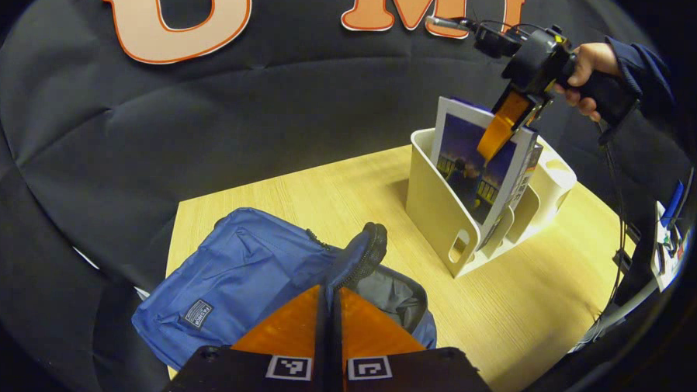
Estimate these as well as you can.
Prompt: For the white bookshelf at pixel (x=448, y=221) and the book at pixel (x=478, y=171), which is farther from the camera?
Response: white bookshelf

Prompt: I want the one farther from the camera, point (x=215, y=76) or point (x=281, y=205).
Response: point (x=281, y=205)

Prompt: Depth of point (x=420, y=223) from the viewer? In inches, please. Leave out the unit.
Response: 19.2

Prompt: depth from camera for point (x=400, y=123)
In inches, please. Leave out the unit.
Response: 25.6

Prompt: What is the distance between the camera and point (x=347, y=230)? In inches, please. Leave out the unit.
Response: 19.8

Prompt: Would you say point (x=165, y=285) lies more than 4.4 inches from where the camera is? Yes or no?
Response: Yes.

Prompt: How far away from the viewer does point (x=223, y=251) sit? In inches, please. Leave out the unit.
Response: 13.0

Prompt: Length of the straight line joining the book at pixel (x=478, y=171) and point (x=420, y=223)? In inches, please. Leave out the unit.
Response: 7.4

